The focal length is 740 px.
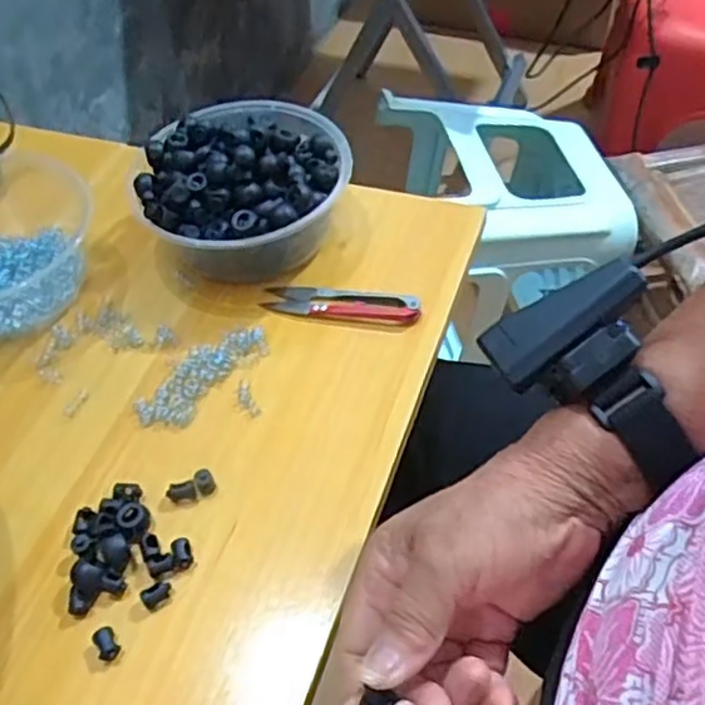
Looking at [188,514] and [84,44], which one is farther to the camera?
[84,44]

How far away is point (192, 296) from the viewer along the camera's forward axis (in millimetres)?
485

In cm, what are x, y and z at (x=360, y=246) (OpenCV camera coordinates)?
(0.6, -7.3, 50.8)

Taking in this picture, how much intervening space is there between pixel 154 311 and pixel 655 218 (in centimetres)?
65.2

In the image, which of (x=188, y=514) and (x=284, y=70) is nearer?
(x=188, y=514)

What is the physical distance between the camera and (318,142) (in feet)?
1.60

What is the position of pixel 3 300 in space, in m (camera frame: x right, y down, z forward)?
(-0.223, -0.033, 0.470)

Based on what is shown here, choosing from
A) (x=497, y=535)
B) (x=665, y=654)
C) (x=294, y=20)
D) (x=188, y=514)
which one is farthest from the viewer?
(x=294, y=20)

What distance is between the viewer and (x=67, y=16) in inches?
35.68

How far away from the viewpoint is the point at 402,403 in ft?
1.41

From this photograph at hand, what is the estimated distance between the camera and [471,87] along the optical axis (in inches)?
58.24

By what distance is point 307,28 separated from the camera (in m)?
1.58

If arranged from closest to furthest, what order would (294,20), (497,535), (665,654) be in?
(665,654) < (497,535) < (294,20)

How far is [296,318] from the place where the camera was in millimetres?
465

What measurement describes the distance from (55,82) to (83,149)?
400mm

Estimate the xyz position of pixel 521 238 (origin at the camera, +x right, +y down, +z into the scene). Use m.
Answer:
(0.188, -0.126, 0.820)

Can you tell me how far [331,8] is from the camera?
5.319ft

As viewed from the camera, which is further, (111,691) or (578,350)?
(111,691)

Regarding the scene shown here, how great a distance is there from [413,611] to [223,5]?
117.2 cm

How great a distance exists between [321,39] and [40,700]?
1501 mm

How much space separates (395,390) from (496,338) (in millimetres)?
124

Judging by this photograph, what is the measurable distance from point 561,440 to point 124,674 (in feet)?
0.74

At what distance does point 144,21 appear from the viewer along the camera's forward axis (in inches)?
41.58
